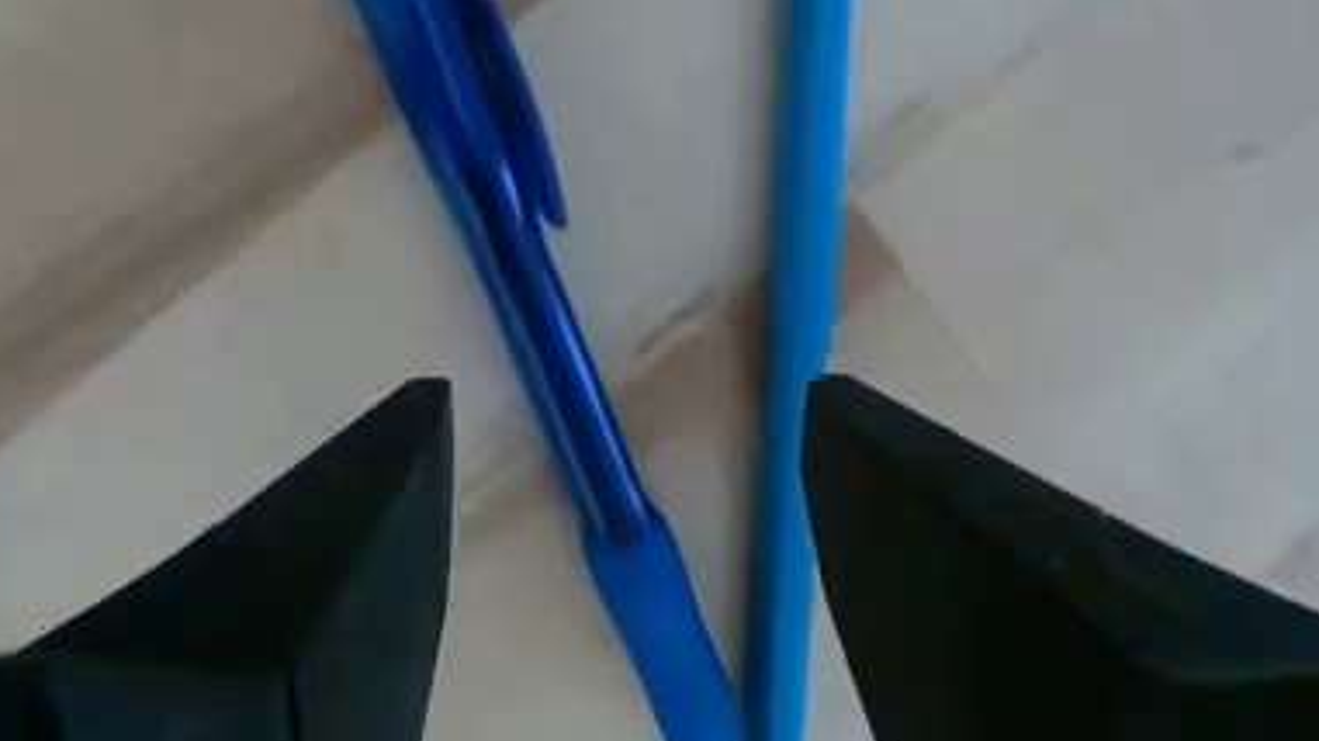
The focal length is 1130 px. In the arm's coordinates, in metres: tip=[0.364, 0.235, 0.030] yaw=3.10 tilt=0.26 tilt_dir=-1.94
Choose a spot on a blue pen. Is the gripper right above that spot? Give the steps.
Blue pen: pixel (510, 247)
Spot straight below the gripper: (600, 350)
Error right in the image ~ -0.012 m
Error up in the image ~ 0.014 m
Image right, in the arm's axes = (cos(yaw), sin(yaw)) = (cos(3.10), sin(3.10)) = (-0.999, 0.042)
Image up, in the arm's axes = (-sin(yaw), cos(yaw)) = (-0.042, -0.999)
Move = error right * image right + error up * image up = -0.012 * (-0.999, 0.042) + 0.014 * (-0.042, -0.999) = (0.011, -0.014) m
New position = tip + move = (0.364, 0.235) + (0.011, -0.014) = (0.375, 0.221) m
Length of the move = sqrt(0.011**2 + (-0.014)**2) = 0.018 m
Lined up (within 0.02 m)? 0.018 < 0.02, so yes
